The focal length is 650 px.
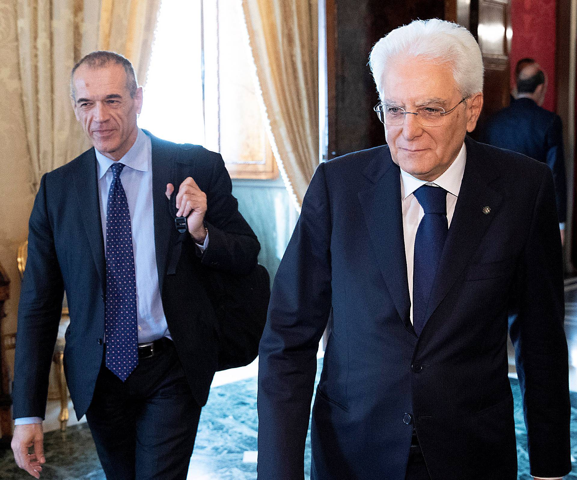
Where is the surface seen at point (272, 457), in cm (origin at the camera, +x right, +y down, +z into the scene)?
(-3, 43, 131)

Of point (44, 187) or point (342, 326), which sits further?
point (44, 187)

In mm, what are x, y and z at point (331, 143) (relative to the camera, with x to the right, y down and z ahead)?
(257, -572, 3875)

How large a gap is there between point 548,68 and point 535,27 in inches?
20.0

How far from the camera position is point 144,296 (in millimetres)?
1906

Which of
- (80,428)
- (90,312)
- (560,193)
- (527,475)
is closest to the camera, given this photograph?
(90,312)

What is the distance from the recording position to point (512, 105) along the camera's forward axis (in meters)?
5.06

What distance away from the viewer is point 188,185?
1872 millimetres

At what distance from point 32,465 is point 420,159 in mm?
1365

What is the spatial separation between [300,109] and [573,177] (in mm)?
4254

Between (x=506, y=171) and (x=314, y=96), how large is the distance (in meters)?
4.15

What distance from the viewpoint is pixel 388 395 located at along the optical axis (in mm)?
1265

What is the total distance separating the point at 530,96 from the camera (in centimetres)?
504

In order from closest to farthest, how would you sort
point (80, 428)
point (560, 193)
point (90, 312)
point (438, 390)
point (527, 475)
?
point (438, 390)
point (90, 312)
point (527, 475)
point (80, 428)
point (560, 193)

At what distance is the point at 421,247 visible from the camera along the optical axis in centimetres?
128

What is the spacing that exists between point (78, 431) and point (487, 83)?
4.07 meters

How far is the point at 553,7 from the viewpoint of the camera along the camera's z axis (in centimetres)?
762

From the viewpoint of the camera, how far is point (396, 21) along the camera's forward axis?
4.28m

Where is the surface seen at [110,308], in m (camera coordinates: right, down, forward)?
(-0.52, 0.20, 1.90)

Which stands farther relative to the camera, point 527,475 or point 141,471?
point 527,475

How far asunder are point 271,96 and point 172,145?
128 inches

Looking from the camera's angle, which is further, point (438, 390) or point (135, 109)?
point (135, 109)

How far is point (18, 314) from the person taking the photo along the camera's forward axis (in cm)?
192
